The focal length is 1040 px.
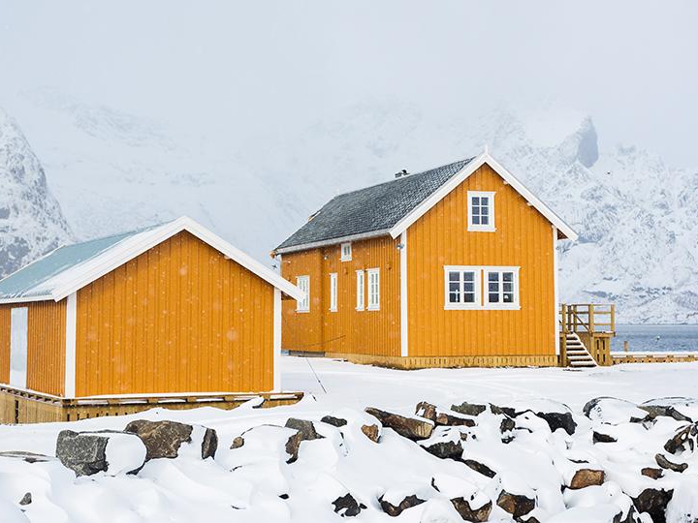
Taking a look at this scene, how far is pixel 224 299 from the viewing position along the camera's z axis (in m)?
20.2

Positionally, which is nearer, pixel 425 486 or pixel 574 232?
pixel 425 486

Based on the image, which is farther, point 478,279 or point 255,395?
point 478,279

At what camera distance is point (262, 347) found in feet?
67.4

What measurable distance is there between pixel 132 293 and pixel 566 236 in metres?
16.1

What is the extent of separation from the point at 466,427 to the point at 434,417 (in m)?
0.49

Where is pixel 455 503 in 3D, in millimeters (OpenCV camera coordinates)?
(1327, 3024, 13069)

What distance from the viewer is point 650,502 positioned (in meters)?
14.5

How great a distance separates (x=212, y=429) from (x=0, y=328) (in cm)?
1184

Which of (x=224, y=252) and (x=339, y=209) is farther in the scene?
(x=339, y=209)

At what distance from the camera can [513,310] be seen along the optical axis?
2998 cm

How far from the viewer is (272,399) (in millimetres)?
20009

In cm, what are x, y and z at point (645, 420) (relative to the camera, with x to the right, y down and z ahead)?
(483, 260, 1707)

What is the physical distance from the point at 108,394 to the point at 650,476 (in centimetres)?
963

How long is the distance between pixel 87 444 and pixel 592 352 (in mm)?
23432

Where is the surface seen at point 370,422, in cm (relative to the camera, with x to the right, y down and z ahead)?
(30, 223, 1443)

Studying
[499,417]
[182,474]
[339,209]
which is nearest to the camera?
[182,474]

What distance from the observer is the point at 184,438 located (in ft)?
42.6

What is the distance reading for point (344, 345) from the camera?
3303 centimetres

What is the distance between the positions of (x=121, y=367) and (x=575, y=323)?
1799cm

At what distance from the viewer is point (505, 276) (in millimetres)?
30084

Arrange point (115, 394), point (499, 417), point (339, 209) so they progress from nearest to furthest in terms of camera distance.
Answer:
point (499, 417) < point (115, 394) < point (339, 209)

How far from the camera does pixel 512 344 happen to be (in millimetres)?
29913
